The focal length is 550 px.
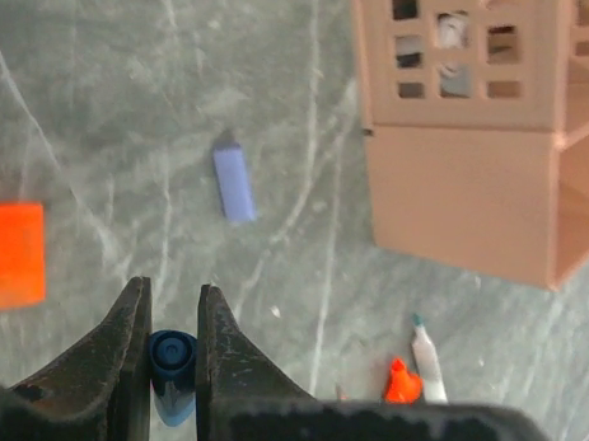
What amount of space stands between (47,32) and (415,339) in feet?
0.884

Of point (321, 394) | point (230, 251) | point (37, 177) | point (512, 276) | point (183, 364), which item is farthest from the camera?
point (321, 394)

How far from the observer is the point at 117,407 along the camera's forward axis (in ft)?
0.227

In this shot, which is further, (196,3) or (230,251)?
(230,251)

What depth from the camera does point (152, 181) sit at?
200 mm

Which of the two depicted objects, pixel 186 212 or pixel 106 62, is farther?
pixel 186 212

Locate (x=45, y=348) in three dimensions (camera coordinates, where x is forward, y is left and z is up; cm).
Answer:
(18.1, 8.7, -4.5)

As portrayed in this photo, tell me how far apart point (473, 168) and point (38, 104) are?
17.6 cm

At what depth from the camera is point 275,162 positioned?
24.3 centimetres

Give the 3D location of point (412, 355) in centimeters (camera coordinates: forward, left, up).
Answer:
(35.2, -7.1, -8.3)

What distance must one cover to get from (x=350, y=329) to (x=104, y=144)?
0.572ft

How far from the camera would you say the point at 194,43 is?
0.666ft

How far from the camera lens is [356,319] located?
0.306m

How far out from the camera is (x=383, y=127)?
0.272 meters

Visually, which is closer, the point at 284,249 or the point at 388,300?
the point at 284,249

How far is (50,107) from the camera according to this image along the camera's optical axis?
0.168m

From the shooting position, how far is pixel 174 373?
10.8 centimetres

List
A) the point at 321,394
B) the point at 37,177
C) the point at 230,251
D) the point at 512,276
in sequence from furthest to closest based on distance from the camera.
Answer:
the point at 321,394 > the point at 512,276 > the point at 230,251 > the point at 37,177

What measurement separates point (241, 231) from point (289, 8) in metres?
0.096

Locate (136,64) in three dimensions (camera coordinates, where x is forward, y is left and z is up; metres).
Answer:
(0.188, 0.056, 0.055)

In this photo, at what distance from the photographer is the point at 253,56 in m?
0.224

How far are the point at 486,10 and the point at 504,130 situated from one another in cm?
4.6

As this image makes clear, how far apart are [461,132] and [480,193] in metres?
0.027
